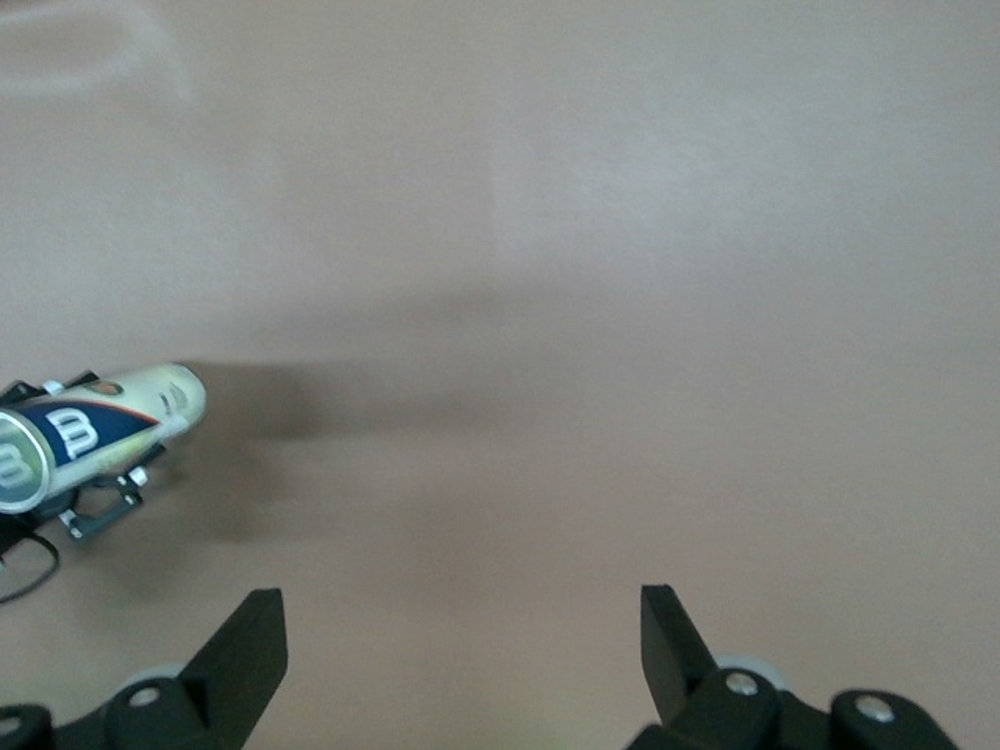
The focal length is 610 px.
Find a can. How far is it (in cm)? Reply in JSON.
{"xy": [71, 436], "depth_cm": 45.3}
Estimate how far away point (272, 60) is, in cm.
55.8
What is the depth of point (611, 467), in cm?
61.6
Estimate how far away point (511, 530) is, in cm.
64.3
